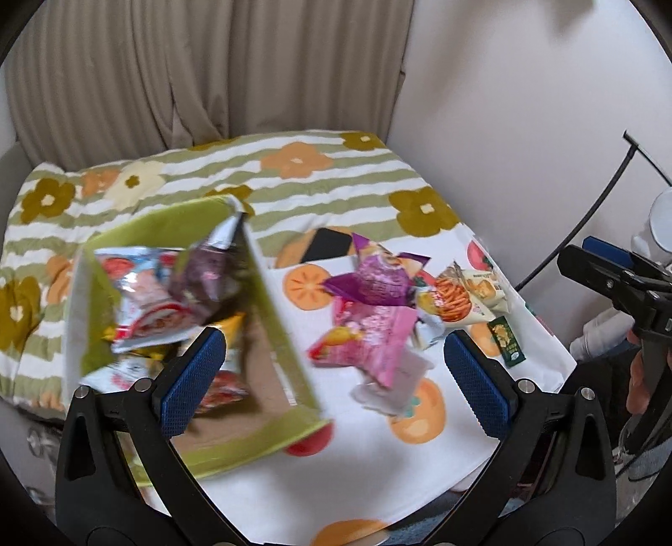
Query: In the actual world, the green cardboard box at pixel (269,302) is how far from the small dark green sachet at pixel (508,340)? A rough figure will do.
Result: 40 centimetres.
Query: In the actual world, the black phone at pixel (328,245) is how far from the orange-printed noodle-snack bag at pixel (456,300)? A rough figure will do.
Result: 45 centimetres.
Query: In the actual world, the pink packet at pixel (374,336) is how far from the purple crinkled packet at pixel (378,281)? A rough figure will do.
Result: 9 centimetres.
Query: In the actual world, the green-striped flowered quilt at pixel (336,180) is how far from the red-and-white foil snack bag at pixel (143,302)? A rough figure will do.
Result: 83 centimetres.
Query: In the actual world, the spot at (424,462) is how far from the spot at (169,120)? A rough figure will do.
Result: 144 centimetres.
Query: In the actual world, the spot at (437,442) is how far from the spot at (157,192)? A rough figure will do.
Result: 106 centimetres.
Query: distance camera the green-striped flowered quilt at pixel (336,180)
A rough figure will do.
Result: 94 centimetres.
